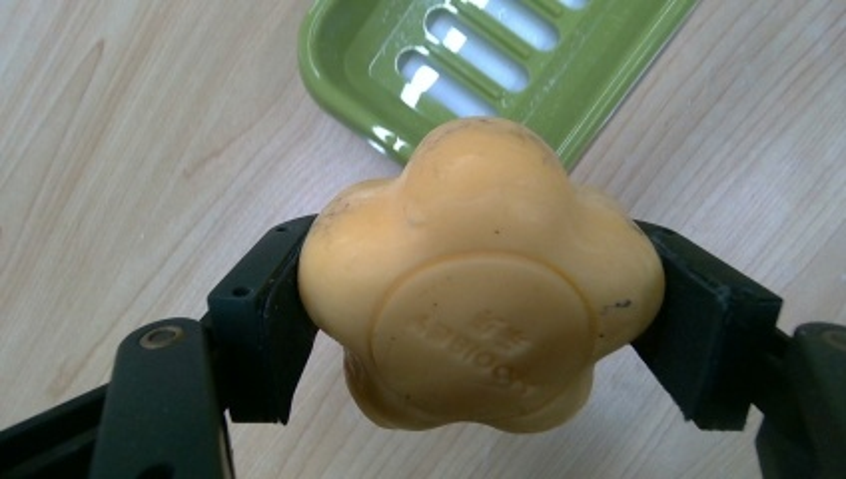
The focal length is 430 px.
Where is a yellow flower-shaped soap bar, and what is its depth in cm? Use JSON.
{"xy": [483, 274], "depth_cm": 6.0}
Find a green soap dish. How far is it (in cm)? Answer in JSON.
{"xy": [539, 62], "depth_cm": 15.2}
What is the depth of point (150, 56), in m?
0.172
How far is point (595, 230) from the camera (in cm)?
6.6
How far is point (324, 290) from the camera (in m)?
0.065
